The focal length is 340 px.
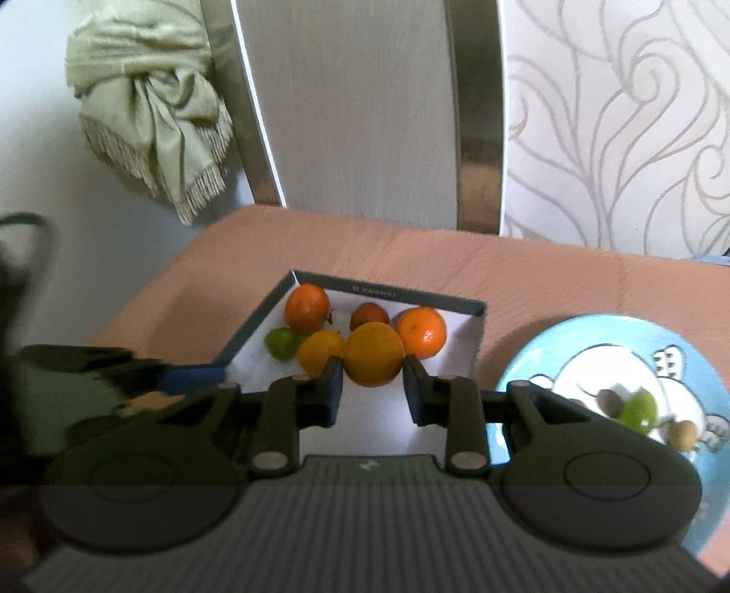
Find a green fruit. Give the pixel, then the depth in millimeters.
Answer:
[638,411], 158 millimeters

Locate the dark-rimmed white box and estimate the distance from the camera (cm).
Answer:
(256, 316), 27.0 cm

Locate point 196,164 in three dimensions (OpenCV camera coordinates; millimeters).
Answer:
(-261, -174, 441)

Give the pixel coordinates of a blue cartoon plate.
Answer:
(685,345)

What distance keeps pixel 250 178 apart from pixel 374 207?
0.709ft

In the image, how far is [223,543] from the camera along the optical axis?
3.4 cm

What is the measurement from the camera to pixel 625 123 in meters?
0.302

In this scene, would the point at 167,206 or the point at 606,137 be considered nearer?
the point at 606,137

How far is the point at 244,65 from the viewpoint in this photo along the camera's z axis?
38.5cm

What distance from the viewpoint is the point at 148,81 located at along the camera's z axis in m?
0.343

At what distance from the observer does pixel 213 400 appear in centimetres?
7.9

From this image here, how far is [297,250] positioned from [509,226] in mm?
306

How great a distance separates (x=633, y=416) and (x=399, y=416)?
0.166 m

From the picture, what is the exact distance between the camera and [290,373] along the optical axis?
26.0 cm

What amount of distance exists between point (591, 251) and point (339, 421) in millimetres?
321

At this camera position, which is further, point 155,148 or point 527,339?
point 155,148

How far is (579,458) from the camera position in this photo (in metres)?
0.050

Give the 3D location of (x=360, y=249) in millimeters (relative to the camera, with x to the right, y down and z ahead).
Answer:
(-11, -36, 384)

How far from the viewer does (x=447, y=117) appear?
35.3 centimetres

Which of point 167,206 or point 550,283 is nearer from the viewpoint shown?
point 550,283

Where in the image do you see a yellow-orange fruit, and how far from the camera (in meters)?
(373, 353), 0.137 meters
